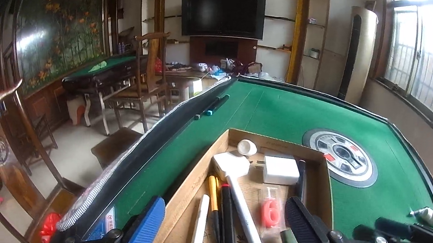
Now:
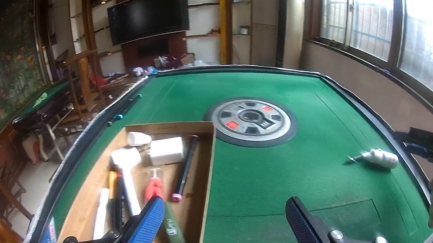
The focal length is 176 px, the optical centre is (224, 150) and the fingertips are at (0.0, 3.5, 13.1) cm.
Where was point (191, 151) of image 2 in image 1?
[303, 177]
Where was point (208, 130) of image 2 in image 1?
[317, 159]
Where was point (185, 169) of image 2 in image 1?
[301, 195]
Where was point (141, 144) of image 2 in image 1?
[250, 154]
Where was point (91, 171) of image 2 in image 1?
[191, 170]
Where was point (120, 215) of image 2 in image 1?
[231, 233]
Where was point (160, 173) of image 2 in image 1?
[273, 193]
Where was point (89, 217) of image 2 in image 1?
[177, 225]
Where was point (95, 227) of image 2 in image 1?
[195, 241]
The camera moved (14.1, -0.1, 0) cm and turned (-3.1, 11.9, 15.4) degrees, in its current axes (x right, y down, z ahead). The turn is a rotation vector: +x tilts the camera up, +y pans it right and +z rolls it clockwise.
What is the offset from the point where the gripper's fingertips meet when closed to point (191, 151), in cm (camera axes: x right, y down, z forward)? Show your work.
In image 1: (303, 177)
Lens distortion: too large to triangulate
Depth by eye ~ 30.8 cm
Right of the camera = (x - centre x) * depth / focal length = (191 - 224) * 30.8 / 176 = -5.8 cm
Down from the camera = (y - centre y) * depth / focal length = (151 - 150) * 30.8 / 176 = 0.2 cm
From the fingertips = (right, down, depth) - fingertips = (-5.8, 0.2, 30.8) - (0.0, 3.5, 13.1) = (-5.8, -3.3, 17.7) cm
Is that point where the fingertips would close? no
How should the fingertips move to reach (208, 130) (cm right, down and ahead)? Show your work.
In image 1: (317, 159)
Lens distortion: too large to triangulate
Depth by eye ~ 33.7 cm
Right of the camera = (x - centre x) * depth / focal length = (208 - 224) * 33.7 / 176 = -3.1 cm
Down from the camera = (y - centre y) * depth / focal length = (130 - 150) * 33.7 / 176 = -3.8 cm
From the fingertips = (right, down, depth) - fingertips = (-3.1, -3.8, 33.7) - (0.0, 3.5, 13.1) = (-3.1, -7.3, 20.6) cm
Is that point where the fingertips would close? no
